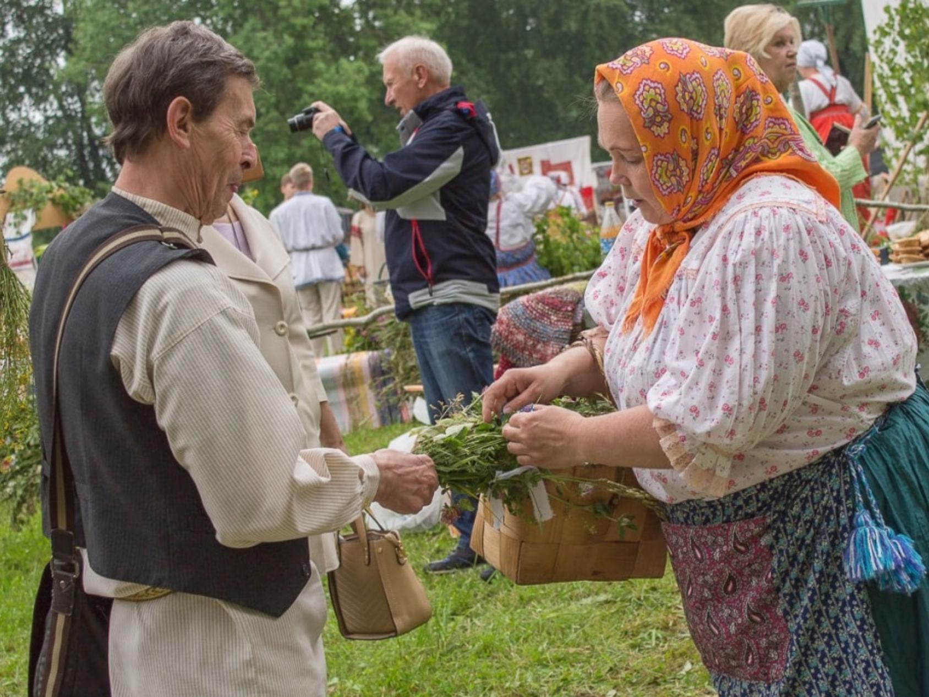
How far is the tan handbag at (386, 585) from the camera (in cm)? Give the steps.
Edge pixels: (362, 516), (362, 640)
Actual span ≈ 30.4 cm
Span in the image = 640 − 516 = 124 px
Focal length ≈ 1100 px
Distance = focal length × actual span ÷ span in the image = 1100 × 30.4 ÷ 124 = 269.7 cm
